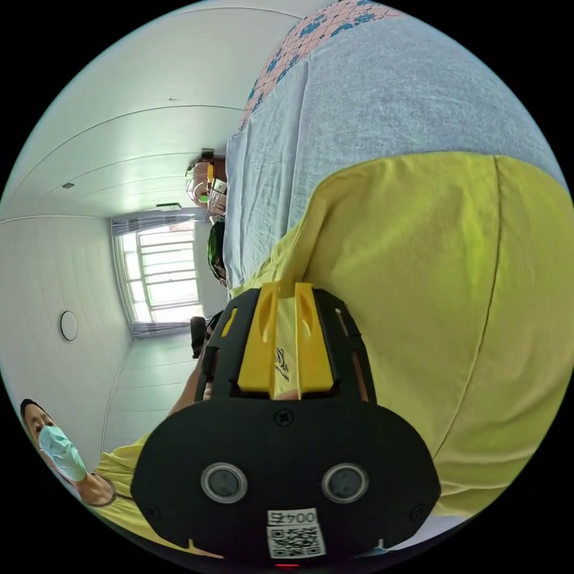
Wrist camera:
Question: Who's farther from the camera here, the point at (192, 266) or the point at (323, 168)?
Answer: The point at (192, 266)

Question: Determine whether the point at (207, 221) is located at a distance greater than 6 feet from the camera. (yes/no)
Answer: Yes

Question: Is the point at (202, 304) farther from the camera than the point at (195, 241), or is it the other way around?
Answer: The point at (202, 304)

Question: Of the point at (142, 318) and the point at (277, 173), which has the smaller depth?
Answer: The point at (277, 173)

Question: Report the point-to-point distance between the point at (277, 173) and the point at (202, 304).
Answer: 13.2 feet

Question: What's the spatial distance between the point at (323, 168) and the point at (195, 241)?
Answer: 12.3 feet

